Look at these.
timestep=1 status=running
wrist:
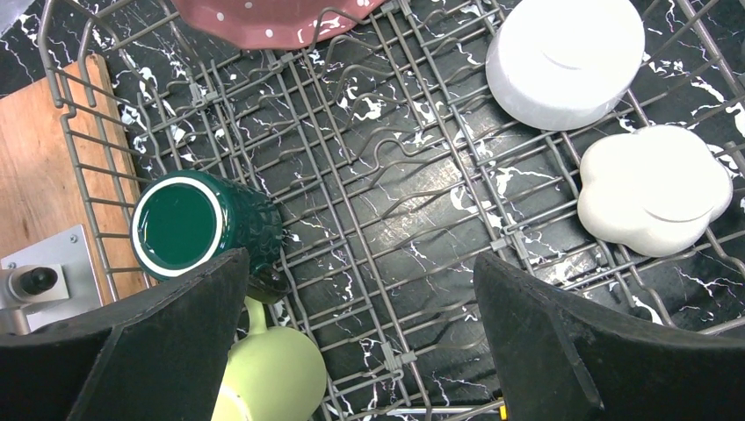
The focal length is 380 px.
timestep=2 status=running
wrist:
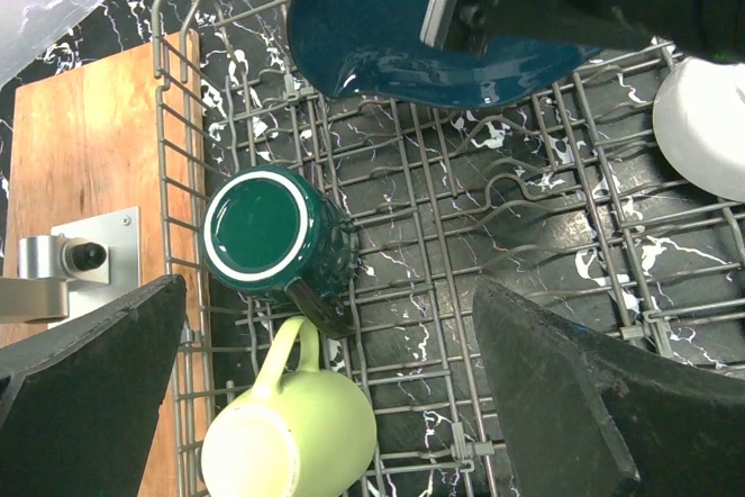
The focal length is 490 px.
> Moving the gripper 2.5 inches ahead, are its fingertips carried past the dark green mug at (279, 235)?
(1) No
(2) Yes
1
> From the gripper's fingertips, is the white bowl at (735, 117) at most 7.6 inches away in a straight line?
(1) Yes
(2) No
2
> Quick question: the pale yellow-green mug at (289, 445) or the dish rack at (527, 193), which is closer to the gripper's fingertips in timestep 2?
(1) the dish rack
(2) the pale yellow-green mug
2
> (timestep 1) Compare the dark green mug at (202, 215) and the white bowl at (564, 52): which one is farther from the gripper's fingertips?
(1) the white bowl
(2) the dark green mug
1
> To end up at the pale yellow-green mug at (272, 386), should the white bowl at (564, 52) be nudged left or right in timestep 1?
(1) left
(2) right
1
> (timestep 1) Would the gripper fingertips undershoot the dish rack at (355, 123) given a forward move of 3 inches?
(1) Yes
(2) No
1
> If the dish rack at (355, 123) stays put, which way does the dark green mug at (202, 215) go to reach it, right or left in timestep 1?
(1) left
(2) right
2
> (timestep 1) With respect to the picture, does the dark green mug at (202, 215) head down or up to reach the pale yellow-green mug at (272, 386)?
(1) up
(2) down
2
